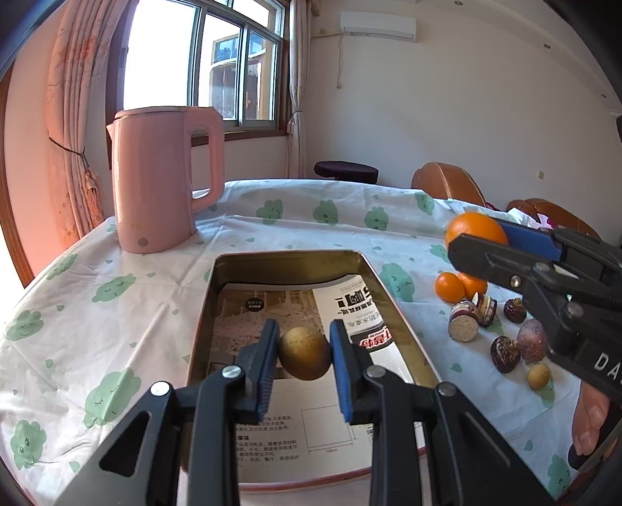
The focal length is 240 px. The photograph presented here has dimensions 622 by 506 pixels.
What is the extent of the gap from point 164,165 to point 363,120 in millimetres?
2403

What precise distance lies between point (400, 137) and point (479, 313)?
242.9cm

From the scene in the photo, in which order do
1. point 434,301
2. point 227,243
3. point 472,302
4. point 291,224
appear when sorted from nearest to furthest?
1. point 472,302
2. point 434,301
3. point 227,243
4. point 291,224

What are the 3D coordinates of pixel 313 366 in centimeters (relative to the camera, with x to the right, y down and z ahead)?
(0.1, 5.0, 9.6)

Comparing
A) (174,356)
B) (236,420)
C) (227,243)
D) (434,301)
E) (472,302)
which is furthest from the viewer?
(227,243)

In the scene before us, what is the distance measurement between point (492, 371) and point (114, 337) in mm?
368

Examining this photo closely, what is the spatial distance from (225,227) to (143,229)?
0.137 meters

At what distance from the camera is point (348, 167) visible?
6.773ft

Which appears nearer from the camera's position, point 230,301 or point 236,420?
point 236,420

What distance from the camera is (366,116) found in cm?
214.7

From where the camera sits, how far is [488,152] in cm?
186.1

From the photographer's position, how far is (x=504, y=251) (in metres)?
0.076

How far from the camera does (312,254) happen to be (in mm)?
241

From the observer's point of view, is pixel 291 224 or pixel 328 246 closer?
pixel 328 246

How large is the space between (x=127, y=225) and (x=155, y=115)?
0.531 feet

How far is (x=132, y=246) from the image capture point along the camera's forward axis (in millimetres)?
285

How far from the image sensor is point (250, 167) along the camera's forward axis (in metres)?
1.757

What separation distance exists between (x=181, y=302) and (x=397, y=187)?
2.545 meters

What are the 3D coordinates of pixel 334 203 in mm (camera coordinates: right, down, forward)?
(41, -87, 415)

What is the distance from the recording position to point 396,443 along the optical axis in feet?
0.145

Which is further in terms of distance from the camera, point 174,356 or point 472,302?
point 472,302

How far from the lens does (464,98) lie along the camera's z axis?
1.700m

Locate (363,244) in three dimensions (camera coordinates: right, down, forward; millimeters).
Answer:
(79, -13, 356)
